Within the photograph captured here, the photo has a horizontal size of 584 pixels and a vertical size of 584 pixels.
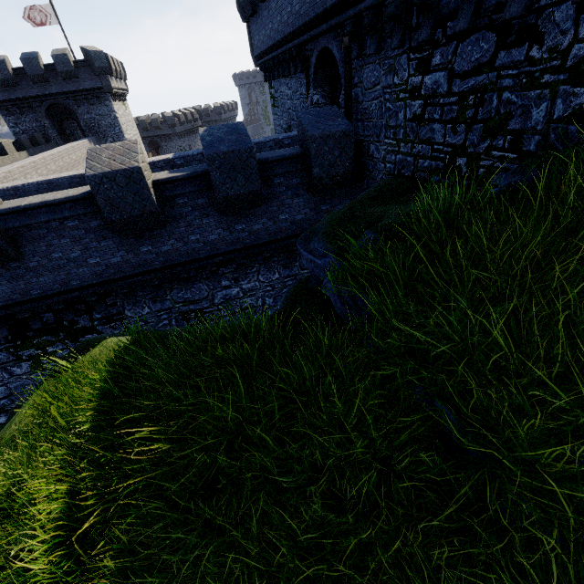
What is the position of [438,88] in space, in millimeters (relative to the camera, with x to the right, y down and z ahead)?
(3027, -4196, 6035)

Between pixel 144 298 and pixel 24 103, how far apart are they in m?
32.0

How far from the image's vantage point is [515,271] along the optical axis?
2.54 metres

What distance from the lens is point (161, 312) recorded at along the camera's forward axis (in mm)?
11008

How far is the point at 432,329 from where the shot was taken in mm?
2543

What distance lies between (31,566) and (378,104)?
10655 millimetres

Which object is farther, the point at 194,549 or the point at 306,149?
the point at 306,149

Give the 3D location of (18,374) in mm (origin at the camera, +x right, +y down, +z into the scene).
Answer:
(-9981, 3016, 10664)

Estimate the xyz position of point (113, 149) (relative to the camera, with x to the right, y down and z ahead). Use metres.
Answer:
(-4.82, -3.86, 7.89)

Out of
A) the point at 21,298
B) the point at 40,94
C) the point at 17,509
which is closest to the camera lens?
the point at 17,509

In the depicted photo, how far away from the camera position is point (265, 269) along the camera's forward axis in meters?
11.3

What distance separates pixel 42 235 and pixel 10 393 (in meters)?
7.09

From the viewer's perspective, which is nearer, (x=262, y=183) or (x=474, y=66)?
(x=474, y=66)

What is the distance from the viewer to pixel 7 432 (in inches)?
209

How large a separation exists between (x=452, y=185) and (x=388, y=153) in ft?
8.74

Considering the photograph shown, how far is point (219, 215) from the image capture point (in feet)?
30.3

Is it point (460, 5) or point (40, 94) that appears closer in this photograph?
point (460, 5)

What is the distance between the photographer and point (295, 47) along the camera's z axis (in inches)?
460

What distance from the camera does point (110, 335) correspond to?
7496 mm

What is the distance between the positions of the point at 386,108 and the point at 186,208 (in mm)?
6280

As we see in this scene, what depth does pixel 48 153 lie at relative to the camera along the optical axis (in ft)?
64.4

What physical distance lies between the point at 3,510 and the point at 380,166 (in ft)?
34.2

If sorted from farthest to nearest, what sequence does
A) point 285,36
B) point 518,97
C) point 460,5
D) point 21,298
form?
point 285,36
point 21,298
point 460,5
point 518,97
